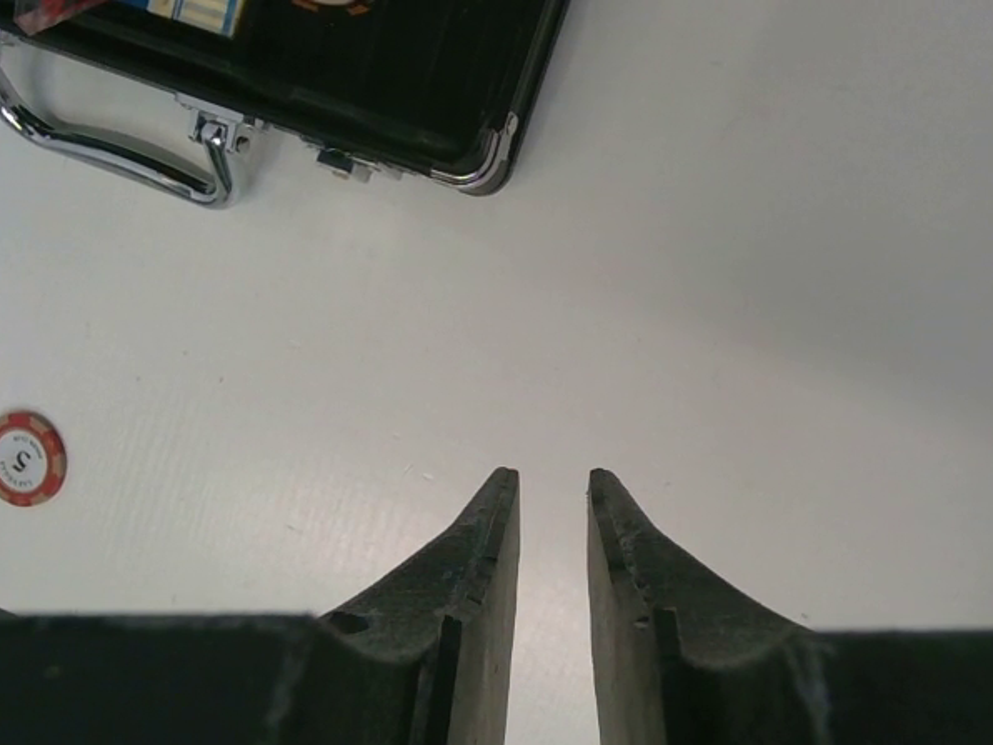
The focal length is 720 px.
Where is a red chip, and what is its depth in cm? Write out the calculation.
Pixel: (22, 445)
Opposite edges: (23, 410), (23, 505)
Span in the image = 505 - 410 = 95 px
Physical span ≈ 4.1 cm
Distance = focal length * physical span / span in the image = 720 * 4.1 / 95 = 31.1 cm
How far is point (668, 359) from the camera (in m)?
0.251
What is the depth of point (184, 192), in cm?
27.0
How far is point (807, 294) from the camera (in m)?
0.241
